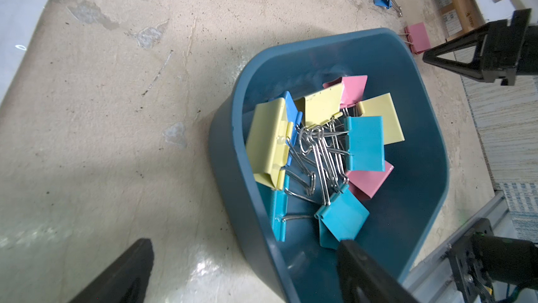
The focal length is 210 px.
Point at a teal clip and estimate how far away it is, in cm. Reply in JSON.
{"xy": [342, 218], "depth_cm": 18.5}
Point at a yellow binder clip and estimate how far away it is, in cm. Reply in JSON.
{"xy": [270, 130], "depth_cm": 14.2}
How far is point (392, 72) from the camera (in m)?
0.22
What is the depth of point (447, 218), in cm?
33.6
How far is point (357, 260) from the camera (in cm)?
7.9
